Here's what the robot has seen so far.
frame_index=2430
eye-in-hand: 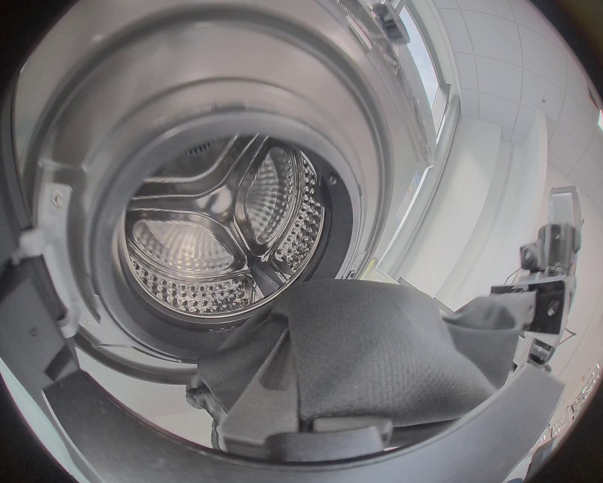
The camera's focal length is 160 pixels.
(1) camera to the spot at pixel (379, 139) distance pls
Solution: 6.6 inches
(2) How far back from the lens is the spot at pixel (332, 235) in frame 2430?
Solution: 10.6 inches
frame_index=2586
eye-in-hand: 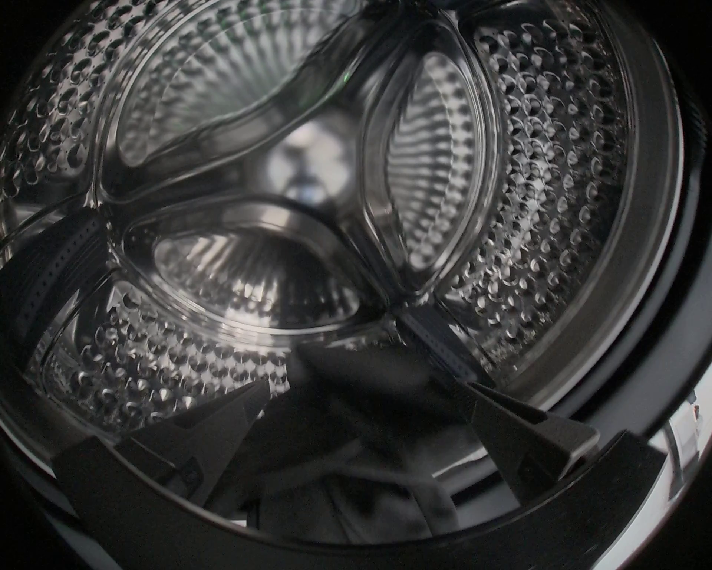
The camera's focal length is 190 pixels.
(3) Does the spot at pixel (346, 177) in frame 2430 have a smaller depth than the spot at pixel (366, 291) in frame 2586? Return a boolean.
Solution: True
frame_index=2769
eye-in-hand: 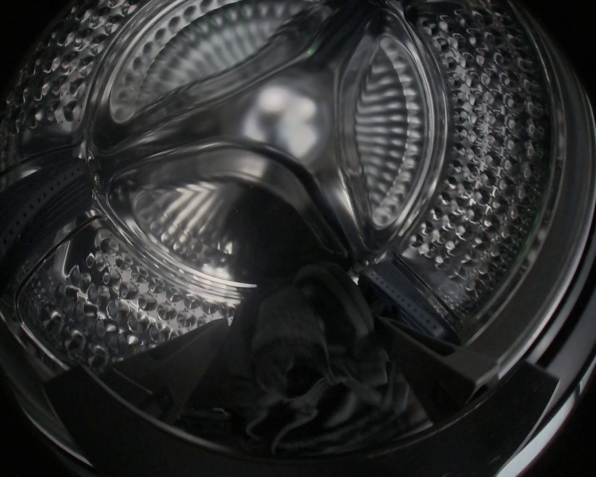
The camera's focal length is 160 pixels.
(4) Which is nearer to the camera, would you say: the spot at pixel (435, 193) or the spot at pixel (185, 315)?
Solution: The spot at pixel (185, 315)
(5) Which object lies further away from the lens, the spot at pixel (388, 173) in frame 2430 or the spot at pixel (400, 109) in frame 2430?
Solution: The spot at pixel (388, 173) in frame 2430
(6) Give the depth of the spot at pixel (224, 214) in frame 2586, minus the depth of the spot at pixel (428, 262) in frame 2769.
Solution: -1.3 inches
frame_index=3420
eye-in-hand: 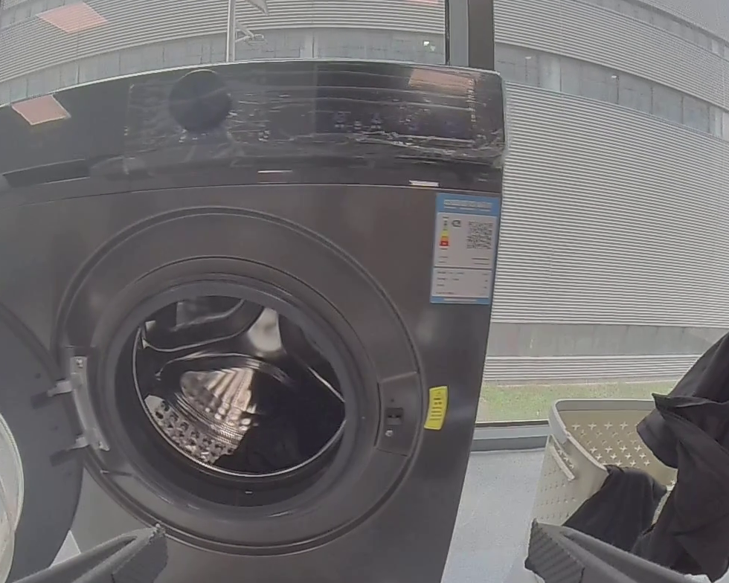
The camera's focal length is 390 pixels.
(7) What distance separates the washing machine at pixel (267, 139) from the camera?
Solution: 13.6 inches
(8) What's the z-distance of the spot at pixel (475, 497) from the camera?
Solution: 35.9 inches
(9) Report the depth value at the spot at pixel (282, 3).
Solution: 35.4 inches
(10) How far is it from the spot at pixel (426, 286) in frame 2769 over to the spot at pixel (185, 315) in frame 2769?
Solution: 13.1 inches
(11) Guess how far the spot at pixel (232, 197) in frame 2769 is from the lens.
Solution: 6.9 inches
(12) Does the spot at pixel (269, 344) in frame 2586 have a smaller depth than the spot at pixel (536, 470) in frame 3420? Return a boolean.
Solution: True
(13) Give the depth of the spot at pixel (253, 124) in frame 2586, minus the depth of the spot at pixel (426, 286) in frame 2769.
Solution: -2.6 inches
